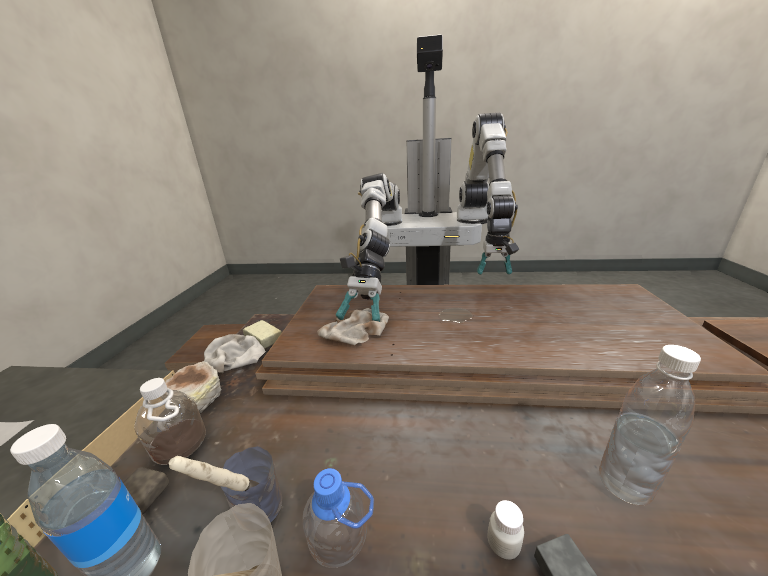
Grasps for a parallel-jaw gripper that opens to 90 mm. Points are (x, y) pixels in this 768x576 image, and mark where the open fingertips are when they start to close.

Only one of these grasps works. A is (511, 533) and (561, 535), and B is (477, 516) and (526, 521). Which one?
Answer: B

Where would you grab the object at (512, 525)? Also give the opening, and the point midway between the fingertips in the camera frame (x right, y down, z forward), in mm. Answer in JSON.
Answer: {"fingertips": [[480, 518], [533, 546]], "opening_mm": 57, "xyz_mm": [137, 276, 352]}

